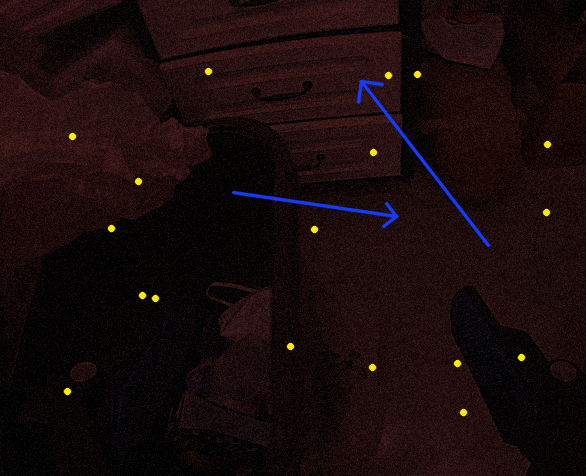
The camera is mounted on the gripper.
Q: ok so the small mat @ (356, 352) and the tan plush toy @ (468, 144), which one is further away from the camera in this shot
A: the tan plush toy
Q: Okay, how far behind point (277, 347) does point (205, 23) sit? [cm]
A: around 37.4 centimetres
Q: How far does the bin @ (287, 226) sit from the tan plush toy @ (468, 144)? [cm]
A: around 61.1 centimetres
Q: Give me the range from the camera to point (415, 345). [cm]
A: around 69.3 centimetres
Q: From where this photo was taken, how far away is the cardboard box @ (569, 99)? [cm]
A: around 64.8 centimetres
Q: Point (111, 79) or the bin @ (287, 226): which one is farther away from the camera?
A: point (111, 79)
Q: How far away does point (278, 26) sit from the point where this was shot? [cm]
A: around 57.3 centimetres
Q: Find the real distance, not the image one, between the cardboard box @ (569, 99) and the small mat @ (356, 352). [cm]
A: around 69.7 centimetres
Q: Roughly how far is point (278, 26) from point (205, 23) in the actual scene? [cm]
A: around 12.6 centimetres
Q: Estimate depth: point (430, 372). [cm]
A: around 65.9 centimetres
